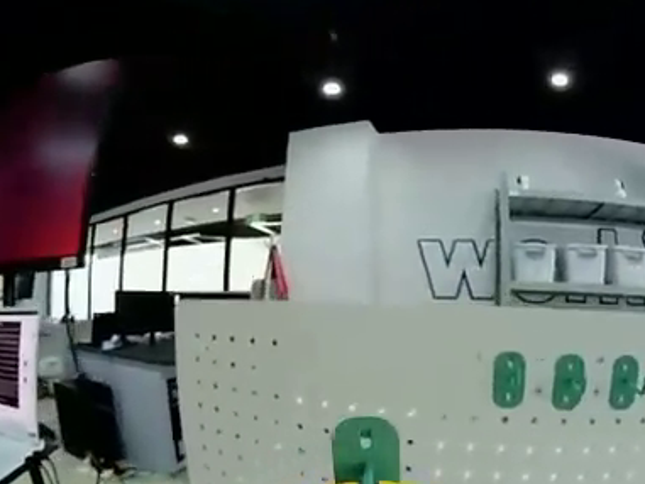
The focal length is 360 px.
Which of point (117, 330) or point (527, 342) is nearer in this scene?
point (527, 342)

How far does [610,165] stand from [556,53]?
3.382ft

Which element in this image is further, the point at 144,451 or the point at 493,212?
the point at 493,212

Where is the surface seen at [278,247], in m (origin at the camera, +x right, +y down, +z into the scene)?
(-0.337, 0.040, 2.745)

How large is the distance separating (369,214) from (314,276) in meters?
0.62

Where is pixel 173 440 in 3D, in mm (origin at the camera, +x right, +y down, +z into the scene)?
(-933, 1117, 1759)

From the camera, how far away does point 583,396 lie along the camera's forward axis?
204 mm

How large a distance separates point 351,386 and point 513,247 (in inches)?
79.30

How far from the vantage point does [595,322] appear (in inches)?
8.31

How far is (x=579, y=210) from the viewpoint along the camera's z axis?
1.99 metres

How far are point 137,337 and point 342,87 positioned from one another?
2400 millimetres

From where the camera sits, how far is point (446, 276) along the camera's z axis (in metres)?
2.55

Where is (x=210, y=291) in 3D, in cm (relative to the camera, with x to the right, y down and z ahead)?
(-127.7, 52.4, 391.3)

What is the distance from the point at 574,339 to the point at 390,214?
2645 millimetres

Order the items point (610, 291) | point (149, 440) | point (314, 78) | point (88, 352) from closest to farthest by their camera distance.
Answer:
point (610, 291)
point (149, 440)
point (88, 352)
point (314, 78)

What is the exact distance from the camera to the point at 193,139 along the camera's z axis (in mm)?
3826

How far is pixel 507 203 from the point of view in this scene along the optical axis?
74.46 inches

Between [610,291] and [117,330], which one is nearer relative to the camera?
[610,291]

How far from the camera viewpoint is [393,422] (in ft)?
0.87

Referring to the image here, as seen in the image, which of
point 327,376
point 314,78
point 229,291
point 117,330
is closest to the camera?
point 327,376

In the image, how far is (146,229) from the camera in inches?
181.04

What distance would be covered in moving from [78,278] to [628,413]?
651.1cm

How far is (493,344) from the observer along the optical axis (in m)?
0.24
